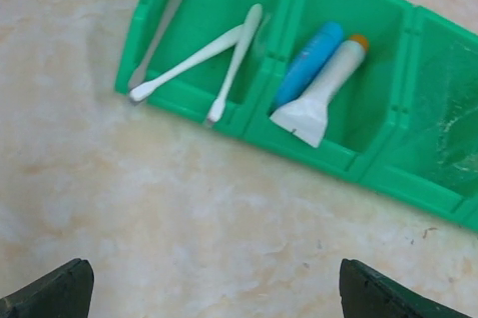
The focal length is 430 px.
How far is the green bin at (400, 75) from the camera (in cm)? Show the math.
Actual size ~ 18.6 cm
Endpoints: (359, 184), (426, 9)
Apparent size = sqrt((426 - 359)**2 + (184 - 9)**2) = 187 px
Depth = focal length * actual size / apparent size = 430 * 18.6 / 187 = 42.8 cm
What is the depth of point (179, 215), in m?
0.393
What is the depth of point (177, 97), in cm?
37.7
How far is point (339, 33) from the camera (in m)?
0.451
